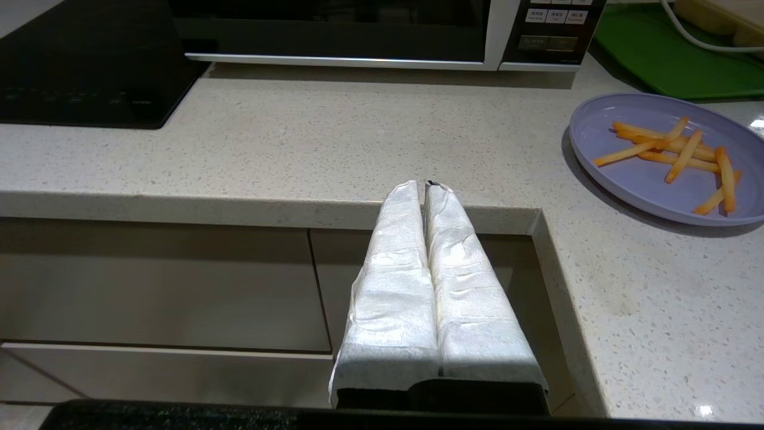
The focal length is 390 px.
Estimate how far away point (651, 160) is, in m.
0.37
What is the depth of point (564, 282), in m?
0.29
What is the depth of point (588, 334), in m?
0.26
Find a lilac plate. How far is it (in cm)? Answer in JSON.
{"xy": [630, 178], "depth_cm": 35.8}
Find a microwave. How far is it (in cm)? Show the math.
Pixel: (449, 34)
Endpoints: (179, 35), (592, 35)
Span in pixels = 592 - 179 = 413 px
Actual span ≈ 47.7 cm
Distance from the camera = focal length × actual span / span in pixels = 390 × 47.7 / 413 = 45.0 cm
